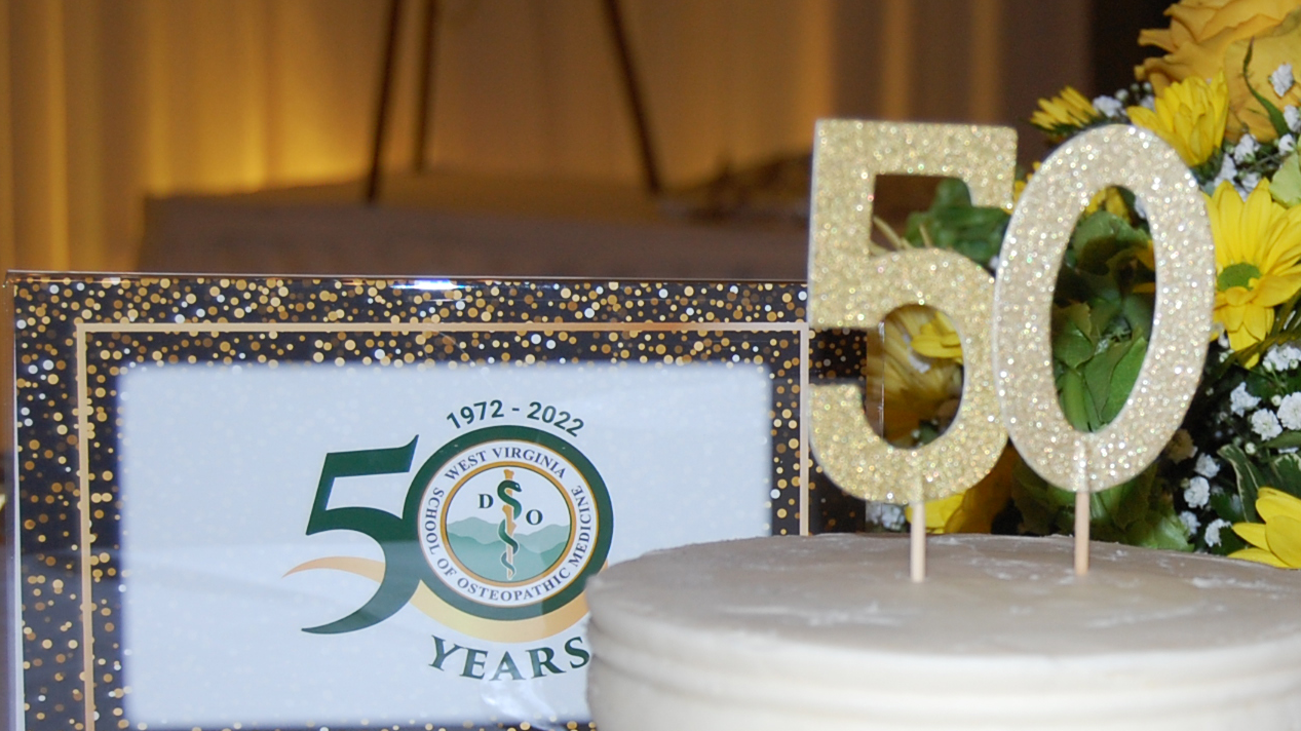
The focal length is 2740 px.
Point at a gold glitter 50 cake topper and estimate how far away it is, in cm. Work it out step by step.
Position in the image: (1002, 308)
Endpoints: (812, 284), (1206, 332)
Apparent span = sqrt((1206 - 812)^2 + (332 - 284)^2) = 397 px
True span ≈ 8.4 cm
Depth = focal length * true span / apparent span = 2740 * 8.4 / 397 = 58.0 cm
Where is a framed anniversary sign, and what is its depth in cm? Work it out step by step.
Position in the image: (358, 553)
Endpoints: (17, 721), (858, 345)
Apparent span = sqrt((858 - 17)^2 + (721 - 345)^2) = 921 px
True span ≈ 22.2 cm
Depth = focal length * true span / apparent span = 2740 * 22.2 / 921 = 66.0 cm
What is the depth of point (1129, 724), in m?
0.495
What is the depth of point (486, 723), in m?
0.661
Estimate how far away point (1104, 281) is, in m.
0.727
